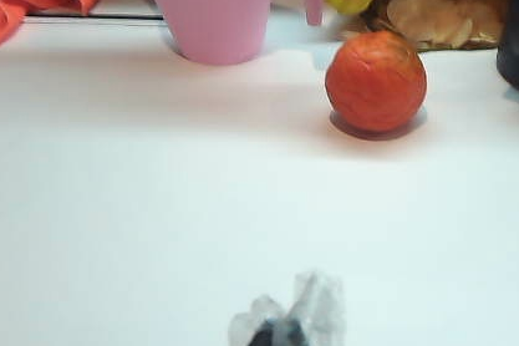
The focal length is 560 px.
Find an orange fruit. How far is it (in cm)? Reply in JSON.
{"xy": [375, 80], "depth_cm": 38.8}
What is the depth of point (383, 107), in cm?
39.7
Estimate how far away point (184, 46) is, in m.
0.536
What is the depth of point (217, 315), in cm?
29.0
